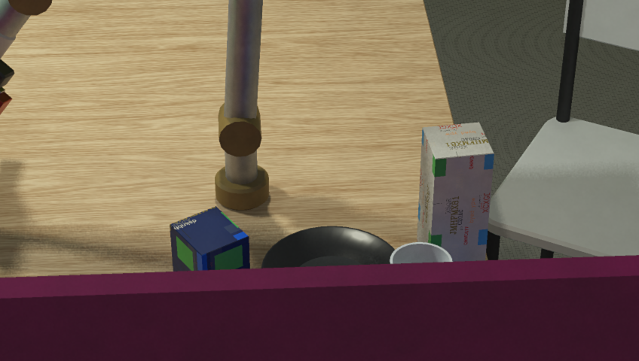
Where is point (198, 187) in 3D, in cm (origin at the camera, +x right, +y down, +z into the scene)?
(-16.8, 1.0, 196.3)

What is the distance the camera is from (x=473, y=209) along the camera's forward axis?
68.25 inches

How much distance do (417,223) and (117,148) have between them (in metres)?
0.486

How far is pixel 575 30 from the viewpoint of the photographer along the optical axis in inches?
109.10

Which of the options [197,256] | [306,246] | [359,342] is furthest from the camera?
[306,246]

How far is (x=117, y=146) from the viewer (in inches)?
80.63

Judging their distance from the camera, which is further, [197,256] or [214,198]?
[214,198]

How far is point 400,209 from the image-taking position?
1920 millimetres

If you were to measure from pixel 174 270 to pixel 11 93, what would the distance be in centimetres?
57.5

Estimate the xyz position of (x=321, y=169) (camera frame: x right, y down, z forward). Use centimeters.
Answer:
(0.3, -1.5, 199.9)

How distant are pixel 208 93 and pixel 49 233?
403 millimetres

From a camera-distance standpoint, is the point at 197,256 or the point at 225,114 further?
the point at 225,114

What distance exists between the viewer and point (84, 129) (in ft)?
6.838

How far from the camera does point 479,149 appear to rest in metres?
1.697

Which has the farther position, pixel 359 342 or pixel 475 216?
pixel 475 216

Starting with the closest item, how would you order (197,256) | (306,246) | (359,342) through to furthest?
(359,342) → (197,256) → (306,246)

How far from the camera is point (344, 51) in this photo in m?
2.274

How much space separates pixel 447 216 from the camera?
173.4 cm

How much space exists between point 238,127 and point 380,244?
24.0 centimetres

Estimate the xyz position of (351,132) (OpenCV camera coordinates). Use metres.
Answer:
(0.047, -0.070, 2.077)

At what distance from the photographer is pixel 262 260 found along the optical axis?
1.828m

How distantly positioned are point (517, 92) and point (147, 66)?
1.828 meters

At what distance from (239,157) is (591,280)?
1063 millimetres
